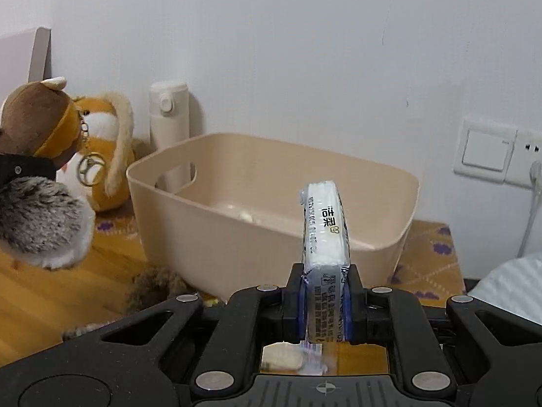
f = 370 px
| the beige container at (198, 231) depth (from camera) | 31.8 cm. |
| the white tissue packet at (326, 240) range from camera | 12.6 cm. |
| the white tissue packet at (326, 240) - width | 1.5 cm. |
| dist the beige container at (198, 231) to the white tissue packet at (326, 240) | 22.5 cm. |
